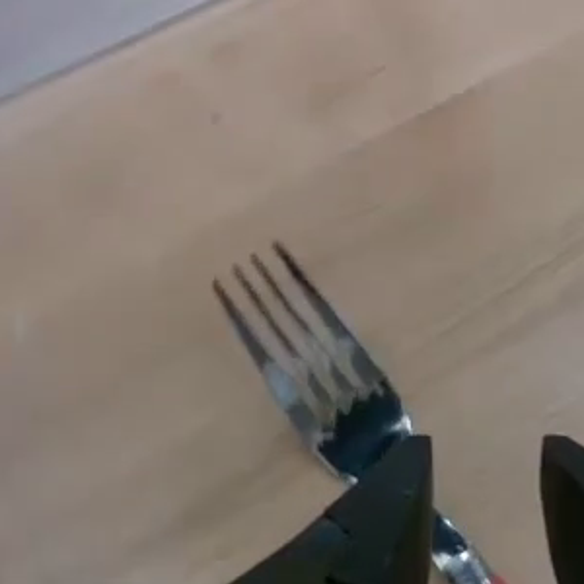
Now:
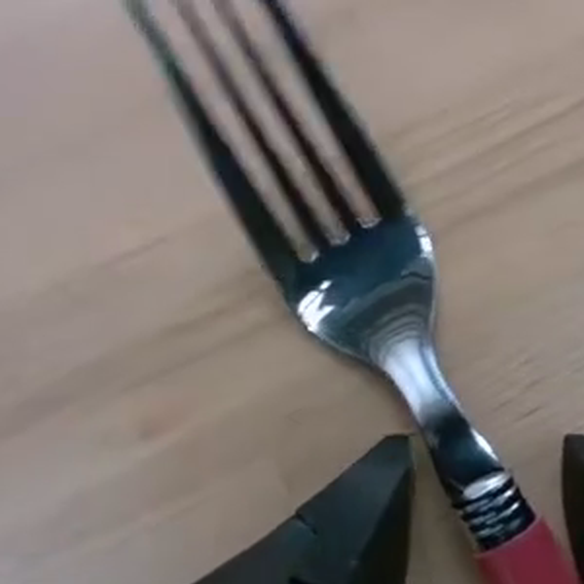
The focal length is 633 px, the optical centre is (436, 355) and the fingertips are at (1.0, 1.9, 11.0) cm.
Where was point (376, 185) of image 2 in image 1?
[363, 370]
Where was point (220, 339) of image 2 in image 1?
[266, 487]
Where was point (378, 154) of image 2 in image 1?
[362, 350]
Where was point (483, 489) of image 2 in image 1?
[459, 558]
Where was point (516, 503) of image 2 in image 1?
[483, 567]
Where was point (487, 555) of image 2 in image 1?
out of view
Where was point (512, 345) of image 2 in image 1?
[462, 462]
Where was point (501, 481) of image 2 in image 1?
[470, 553]
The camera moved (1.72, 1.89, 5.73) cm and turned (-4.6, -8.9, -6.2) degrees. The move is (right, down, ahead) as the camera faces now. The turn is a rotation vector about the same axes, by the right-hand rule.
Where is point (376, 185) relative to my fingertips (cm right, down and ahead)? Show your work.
Match in image 1: (363, 370)
Lens distortion: small
With the camera's turn undone = (363, 370) rotated by (4.6, 8.9, 6.2) degrees = (463, 317)
Disparity in y = 317 - 185 = 132 px
Pixels from centre = 317 - 355 = -38 px
Depth = (focal length * move down - pixels from centre * move ahead) / disparity = (633 * 1.89 - (-38) * 5.73) / 132 = (1196.37 - (-217.74)) / 132 = 1414.11 / 132 = 10.7 cm
Right of the camera = (x - centre x) * depth / focal length = (376 - 436) * 10.7 / 633 = -1.0 cm
Down from the camera = (y - centre y) * depth / focal length = (185 - 355) * 10.7 / 633 = -2.9 cm
Offset = (right, down, depth) - fingertips = (-1.0, -2.9, 10.7) - (1.0, 1.9, 11.0) = (-2.0, -4.8, -0.3) cm
Is that point where the fingertips would close? no
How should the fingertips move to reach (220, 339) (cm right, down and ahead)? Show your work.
Match in image 1: (266, 487)
Lens distortion: small
With the camera's turn undone = (266, 487) rotated by (4.6, 8.9, 6.2) degrees = (359, 419)
Disparity in x = 359 - 220 = 139 px
Pixels from centre = 359 - 436 = -77 px
Depth = (focal length * move right - pixels from centre * move ahead) / disparity = (633 * 1.72 - (-77) * 5.73) / 139 = (1088.76 - (-441.21)) / 139 = 1529.97 / 139 = 11.0 cm
Right of the camera = (x - centre x) * depth / focal length = (220 - 436) * 11.0 / 633 = -3.8 cm
Down from the camera = (y - centre y) * depth / focal length = (339 - 355) * 11.0 / 633 = -0.3 cm
Offset = (right, down, depth) - fingertips = (-3.8, -0.3, 11.0) - (1.0, 1.9, 11.0) = (-4.8, -2.2, 0.0) cm
Is that point where the fingertips would close? no
